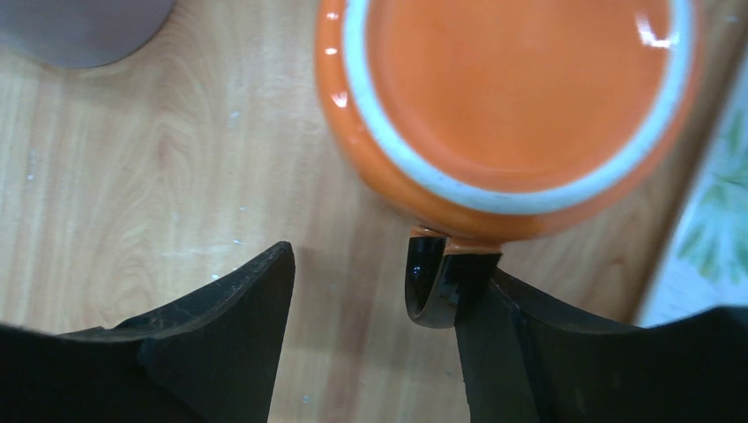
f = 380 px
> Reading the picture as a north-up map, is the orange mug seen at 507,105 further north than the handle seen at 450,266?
Yes
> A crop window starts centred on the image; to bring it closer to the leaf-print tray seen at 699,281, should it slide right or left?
Right
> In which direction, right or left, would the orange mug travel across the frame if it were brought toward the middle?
Left
